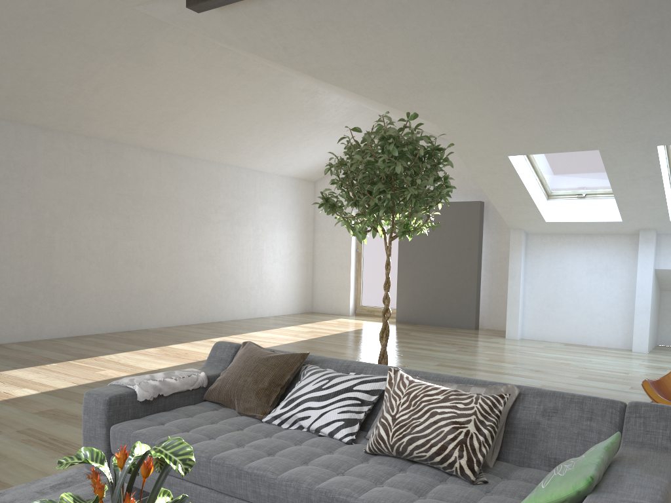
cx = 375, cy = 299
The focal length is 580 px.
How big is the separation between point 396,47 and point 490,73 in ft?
3.11

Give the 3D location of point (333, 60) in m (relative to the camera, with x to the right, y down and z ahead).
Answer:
(-0.44, -2.47, 6.01)

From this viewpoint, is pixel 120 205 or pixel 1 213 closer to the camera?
pixel 1 213

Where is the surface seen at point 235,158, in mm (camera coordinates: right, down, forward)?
(-2434, -2448, 10098)

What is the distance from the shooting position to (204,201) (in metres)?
9.85

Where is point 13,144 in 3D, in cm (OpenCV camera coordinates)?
(-452, -194, 725)

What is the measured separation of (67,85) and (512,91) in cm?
512

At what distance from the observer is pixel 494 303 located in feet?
33.9

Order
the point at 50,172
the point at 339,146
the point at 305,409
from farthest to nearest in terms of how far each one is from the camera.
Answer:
the point at 339,146 > the point at 50,172 > the point at 305,409

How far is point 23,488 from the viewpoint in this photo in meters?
2.94

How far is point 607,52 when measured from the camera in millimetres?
5042

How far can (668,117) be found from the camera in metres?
5.68

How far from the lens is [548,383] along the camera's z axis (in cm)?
588

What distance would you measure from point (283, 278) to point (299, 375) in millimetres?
8792

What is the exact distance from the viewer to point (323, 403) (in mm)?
2660

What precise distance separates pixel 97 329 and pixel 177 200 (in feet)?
7.89

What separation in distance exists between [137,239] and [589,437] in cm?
803

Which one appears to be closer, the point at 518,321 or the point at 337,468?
the point at 337,468

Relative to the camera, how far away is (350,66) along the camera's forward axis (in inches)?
238

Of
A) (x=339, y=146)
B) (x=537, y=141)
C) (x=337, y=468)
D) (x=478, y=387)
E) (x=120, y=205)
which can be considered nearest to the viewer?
(x=337, y=468)

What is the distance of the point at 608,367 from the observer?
687cm

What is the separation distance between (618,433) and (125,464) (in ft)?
5.14
